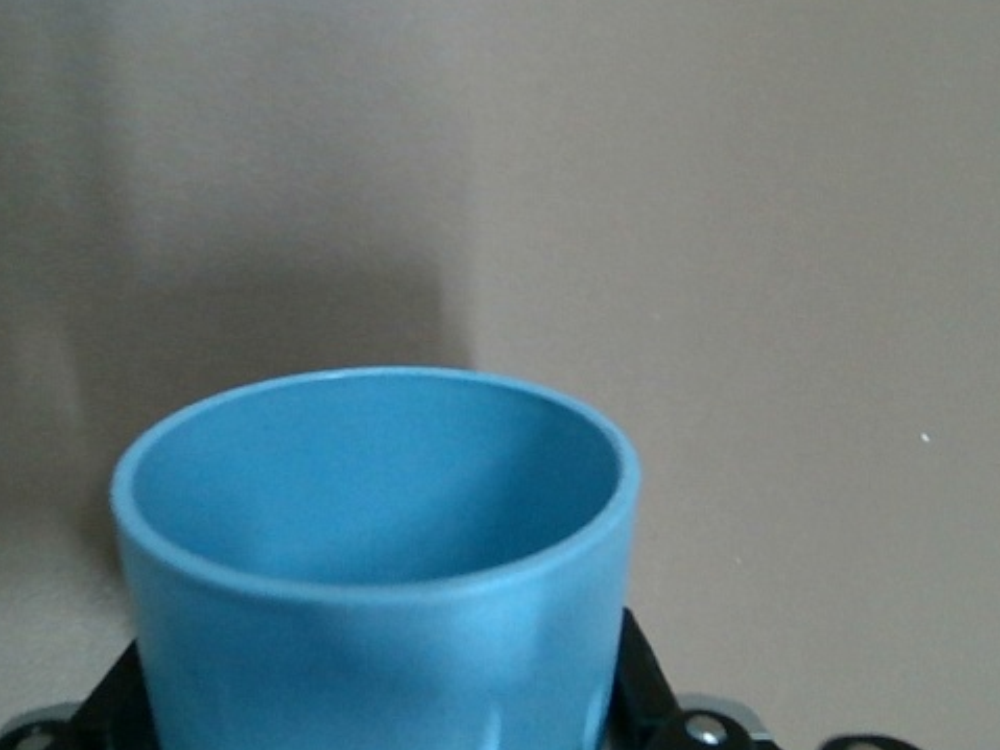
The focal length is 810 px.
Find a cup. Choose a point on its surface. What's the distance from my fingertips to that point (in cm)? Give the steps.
Where the fingertips would meet: at (394, 636), depth ~ 16.4 cm
Cup: at (374, 558), depth ~ 16.6 cm
Ahead = object depth - fingertip depth = 16.6 - 16.4 = 0.2 cm
Right of the fingertips ~ -0.4 cm
Down from the fingertips ~ -1.5 cm
Total distance = sqrt(ahead**2 + right**2 + down**2) = sqrt(0.2**2 + (-0.4)**2 + (-1.5)**2) = 1.6 cm
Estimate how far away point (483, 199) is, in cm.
18.7
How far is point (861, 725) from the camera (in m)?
0.26
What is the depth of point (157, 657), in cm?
10.9
